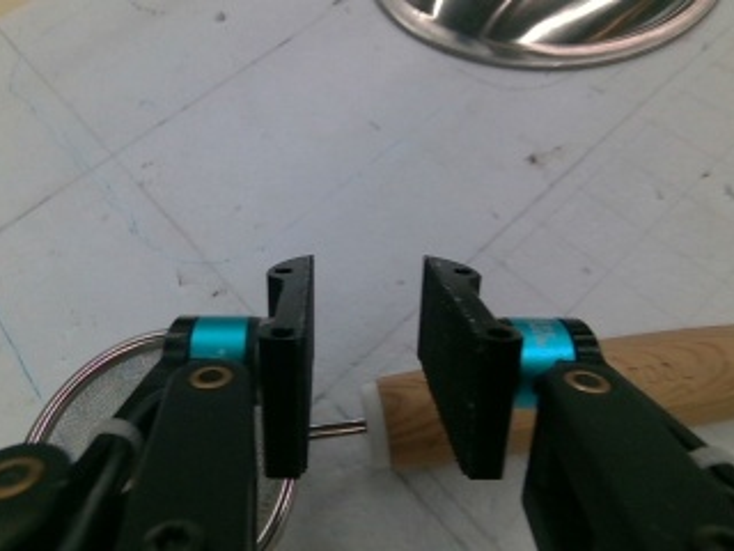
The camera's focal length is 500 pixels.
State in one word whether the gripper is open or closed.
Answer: open
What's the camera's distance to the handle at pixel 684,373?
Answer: 12.1 cm
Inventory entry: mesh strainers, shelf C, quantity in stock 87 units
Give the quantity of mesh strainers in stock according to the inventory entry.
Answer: 87 units
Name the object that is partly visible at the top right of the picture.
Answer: a shiny metal bowl
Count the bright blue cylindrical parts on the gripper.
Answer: two
